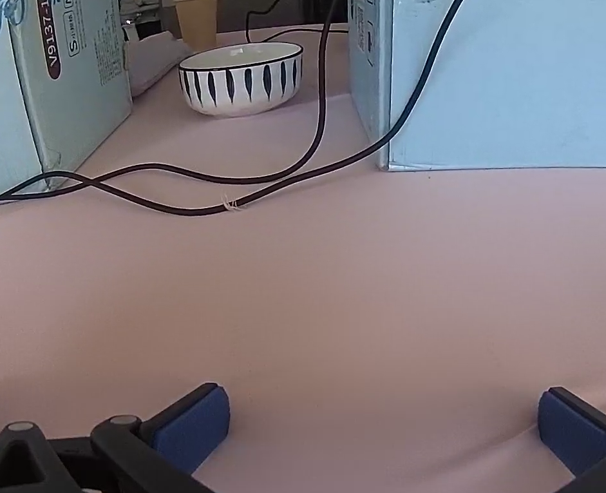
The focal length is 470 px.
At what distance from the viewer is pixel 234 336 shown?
0.598 ft

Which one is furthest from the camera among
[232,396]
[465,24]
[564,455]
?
[465,24]

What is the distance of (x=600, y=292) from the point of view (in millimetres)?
181

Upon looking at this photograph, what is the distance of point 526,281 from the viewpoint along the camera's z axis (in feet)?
0.633

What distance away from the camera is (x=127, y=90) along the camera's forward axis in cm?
43.4

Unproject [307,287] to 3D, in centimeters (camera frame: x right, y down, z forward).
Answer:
(0.2, 1.7, 20.3)

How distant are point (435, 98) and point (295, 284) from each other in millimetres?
137

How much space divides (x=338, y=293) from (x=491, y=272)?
0.225 ft

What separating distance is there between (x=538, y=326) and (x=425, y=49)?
0.158 metres

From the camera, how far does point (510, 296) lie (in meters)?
0.187

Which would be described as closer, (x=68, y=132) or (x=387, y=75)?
(x=387, y=75)

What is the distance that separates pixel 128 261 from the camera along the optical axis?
23.3cm

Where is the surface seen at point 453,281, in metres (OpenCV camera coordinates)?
(0.064, 0.015, 0.198)

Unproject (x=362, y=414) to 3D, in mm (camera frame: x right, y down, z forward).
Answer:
(18, 53, 147)

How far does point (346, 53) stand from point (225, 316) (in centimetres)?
48.8

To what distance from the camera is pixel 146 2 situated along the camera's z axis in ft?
7.493

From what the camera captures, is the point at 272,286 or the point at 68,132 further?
the point at 68,132

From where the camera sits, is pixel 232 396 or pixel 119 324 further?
pixel 119 324

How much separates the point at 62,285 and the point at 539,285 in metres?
0.226

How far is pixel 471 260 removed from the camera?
0.688 ft

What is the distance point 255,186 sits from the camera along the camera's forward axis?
28.6 centimetres

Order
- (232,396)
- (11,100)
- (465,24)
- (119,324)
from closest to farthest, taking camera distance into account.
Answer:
1. (232,396)
2. (119,324)
3. (465,24)
4. (11,100)
